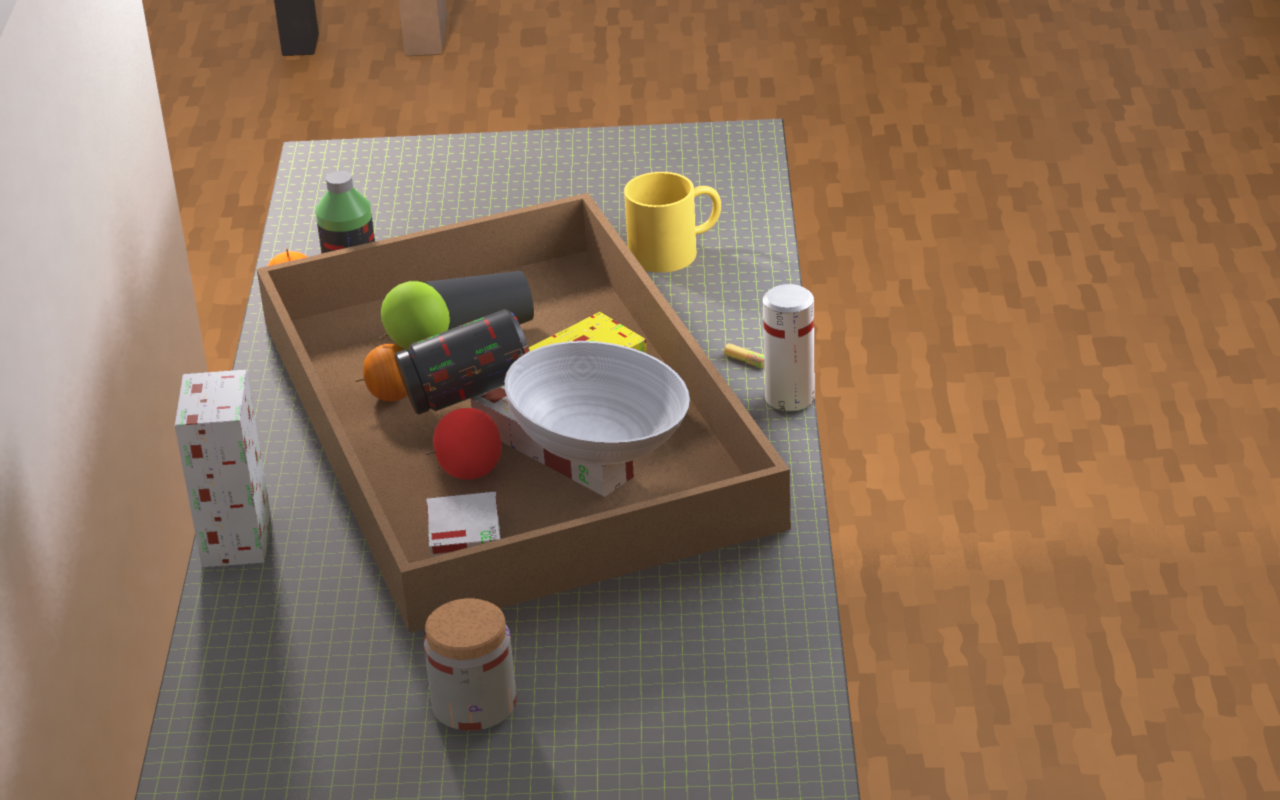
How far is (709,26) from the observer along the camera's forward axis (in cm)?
478.3

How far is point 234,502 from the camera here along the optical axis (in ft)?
8.070

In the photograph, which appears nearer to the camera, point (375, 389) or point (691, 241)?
point (375, 389)

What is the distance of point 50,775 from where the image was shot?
2532 mm

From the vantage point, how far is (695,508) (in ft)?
8.034

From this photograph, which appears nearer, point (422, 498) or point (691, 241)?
point (422, 498)

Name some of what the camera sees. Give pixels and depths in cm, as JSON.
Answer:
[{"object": "jar", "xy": [461, 361], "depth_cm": 258.8}, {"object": "mug", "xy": [665, 220], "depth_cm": 288.1}]

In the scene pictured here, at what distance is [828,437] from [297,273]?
1077 mm

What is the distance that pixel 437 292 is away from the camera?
8.862 ft

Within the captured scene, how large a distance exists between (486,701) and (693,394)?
0.543m

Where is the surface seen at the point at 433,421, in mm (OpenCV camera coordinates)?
(-223, 23, 2689)

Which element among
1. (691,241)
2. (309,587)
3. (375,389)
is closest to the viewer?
(309,587)

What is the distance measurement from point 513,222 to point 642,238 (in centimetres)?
15.2

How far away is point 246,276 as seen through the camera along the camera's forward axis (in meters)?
4.113

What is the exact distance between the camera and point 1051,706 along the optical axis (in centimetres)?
315.9

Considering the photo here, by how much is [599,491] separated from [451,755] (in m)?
0.402

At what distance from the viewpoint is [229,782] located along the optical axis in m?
2.244

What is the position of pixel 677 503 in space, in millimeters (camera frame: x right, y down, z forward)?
(37, 101, 2437)
